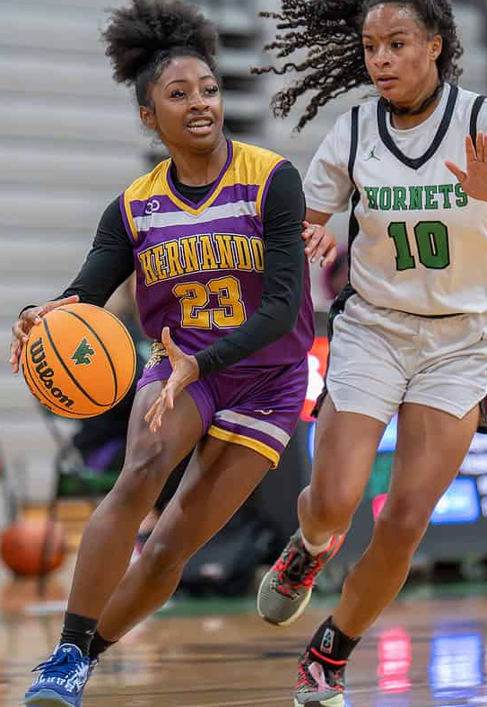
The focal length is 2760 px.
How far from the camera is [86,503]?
17819 millimetres

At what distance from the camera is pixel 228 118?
83.9 ft

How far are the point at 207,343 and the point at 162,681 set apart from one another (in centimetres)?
182

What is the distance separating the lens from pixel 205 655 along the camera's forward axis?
9.98 metres

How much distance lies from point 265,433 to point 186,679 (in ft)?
5.59

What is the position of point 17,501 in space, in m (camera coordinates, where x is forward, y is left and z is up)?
(20.88, 1.71, -1.12)

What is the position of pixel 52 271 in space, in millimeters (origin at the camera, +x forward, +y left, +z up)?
(24705, 1707, 733)

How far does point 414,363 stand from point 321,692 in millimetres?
895

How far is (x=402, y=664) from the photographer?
9.21 metres

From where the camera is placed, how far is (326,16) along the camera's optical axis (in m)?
8.07

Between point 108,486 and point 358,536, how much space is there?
1.97 meters

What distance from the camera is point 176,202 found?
7362 millimetres

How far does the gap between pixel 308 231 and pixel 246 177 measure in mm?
307

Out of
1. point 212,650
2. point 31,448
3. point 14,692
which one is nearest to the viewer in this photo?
point 14,692

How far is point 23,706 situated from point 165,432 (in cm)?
111

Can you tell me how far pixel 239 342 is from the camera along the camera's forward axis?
22.6 feet

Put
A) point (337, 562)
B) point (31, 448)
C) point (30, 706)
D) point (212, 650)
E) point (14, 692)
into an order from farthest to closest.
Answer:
1. point (31, 448)
2. point (337, 562)
3. point (212, 650)
4. point (14, 692)
5. point (30, 706)

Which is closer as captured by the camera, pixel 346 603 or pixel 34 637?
pixel 346 603

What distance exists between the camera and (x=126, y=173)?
83.5 ft

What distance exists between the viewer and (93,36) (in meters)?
25.4

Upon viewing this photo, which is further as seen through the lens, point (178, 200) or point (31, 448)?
point (31, 448)

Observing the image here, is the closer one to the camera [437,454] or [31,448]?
[437,454]

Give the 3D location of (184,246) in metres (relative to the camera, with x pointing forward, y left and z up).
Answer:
(7.21, 0.15, 0.28)
